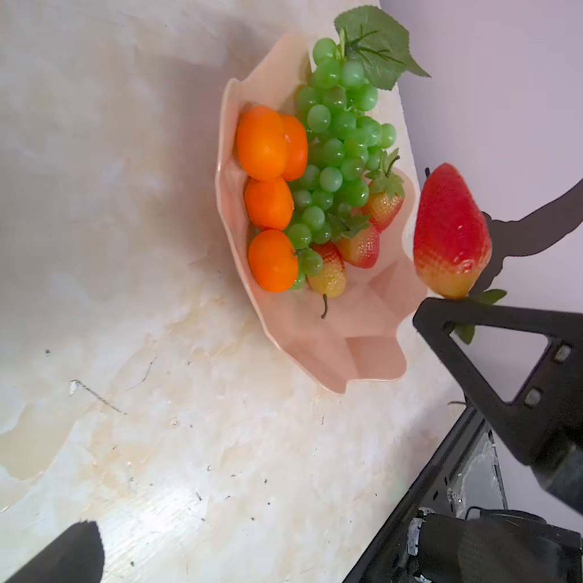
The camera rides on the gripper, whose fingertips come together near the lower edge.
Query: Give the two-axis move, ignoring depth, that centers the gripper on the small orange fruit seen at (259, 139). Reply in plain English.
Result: Slide 1.1 centimeters to the left and 7.9 centimeters up.
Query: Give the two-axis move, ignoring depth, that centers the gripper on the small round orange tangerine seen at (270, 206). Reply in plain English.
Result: Slide 0.4 centimeters to the left and 3.7 centimeters up.
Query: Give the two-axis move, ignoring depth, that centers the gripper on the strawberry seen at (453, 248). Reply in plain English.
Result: Slide 8.2 centimeters to the right and 3.9 centimeters up.
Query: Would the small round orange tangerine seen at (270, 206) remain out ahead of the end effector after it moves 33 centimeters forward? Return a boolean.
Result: false
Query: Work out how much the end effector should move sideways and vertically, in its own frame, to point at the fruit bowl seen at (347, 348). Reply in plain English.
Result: The in-plane displacement from the gripper axis to the fruit bowl seen at (347, 348) amounts to 6.0 centimeters to the right and 7.3 centimeters down.
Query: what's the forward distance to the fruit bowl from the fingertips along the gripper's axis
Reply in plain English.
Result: 22.1 centimeters along the approach axis.
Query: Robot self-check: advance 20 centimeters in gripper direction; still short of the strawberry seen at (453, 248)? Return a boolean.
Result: false
